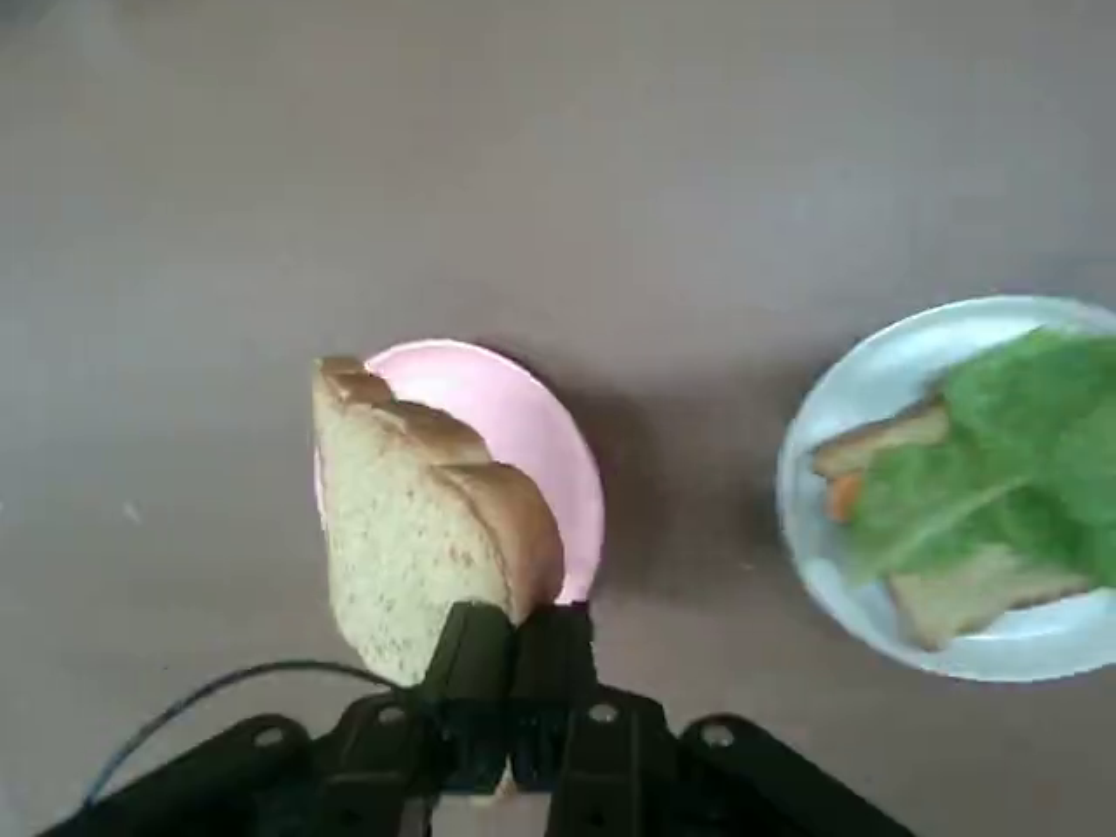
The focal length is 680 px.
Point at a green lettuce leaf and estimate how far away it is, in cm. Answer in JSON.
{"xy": [994, 454], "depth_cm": 29.0}
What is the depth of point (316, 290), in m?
0.453
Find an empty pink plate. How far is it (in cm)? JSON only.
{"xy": [534, 429], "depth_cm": 40.4}
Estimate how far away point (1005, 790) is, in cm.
35.3
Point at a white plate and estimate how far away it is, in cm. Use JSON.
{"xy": [806, 504], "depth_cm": 34.5}
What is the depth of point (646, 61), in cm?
35.2
